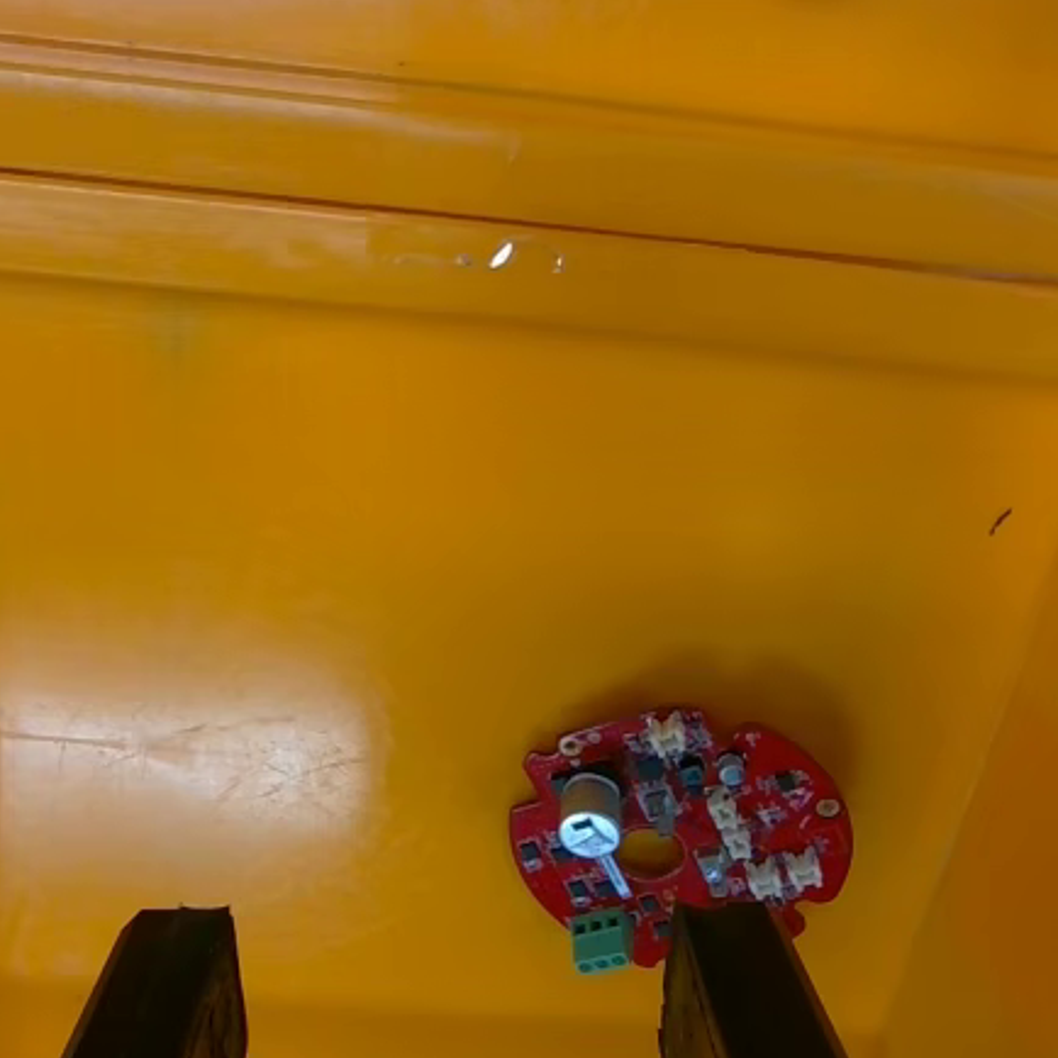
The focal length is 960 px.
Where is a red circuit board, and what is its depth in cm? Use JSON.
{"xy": [798, 834], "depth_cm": 25.5}
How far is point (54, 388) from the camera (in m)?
0.23
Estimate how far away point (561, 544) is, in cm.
24.0
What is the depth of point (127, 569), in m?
0.24
